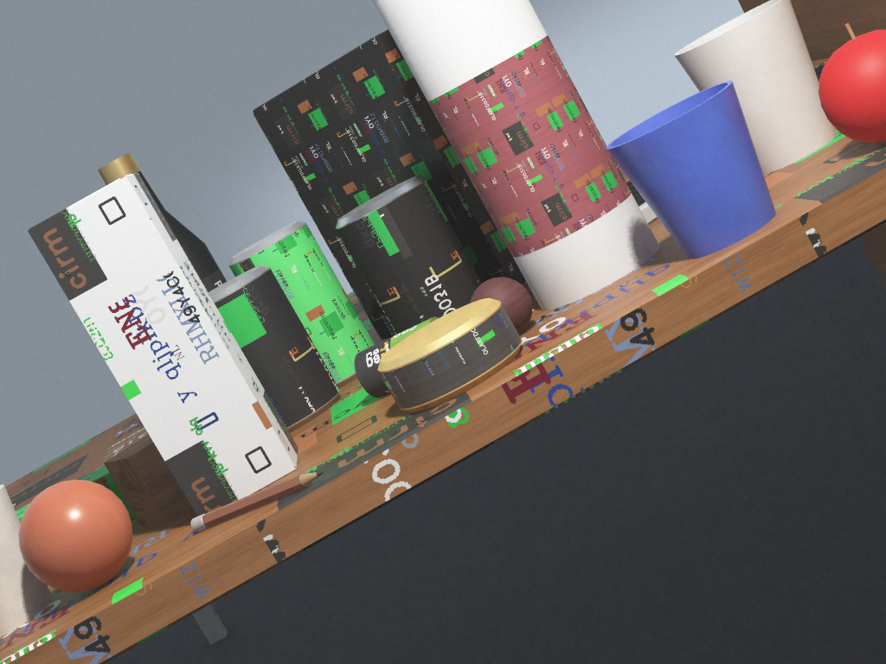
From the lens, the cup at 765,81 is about 108 cm away.
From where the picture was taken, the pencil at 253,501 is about 94 cm away.
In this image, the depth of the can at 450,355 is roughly 94 cm.
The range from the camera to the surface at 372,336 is 138 cm.
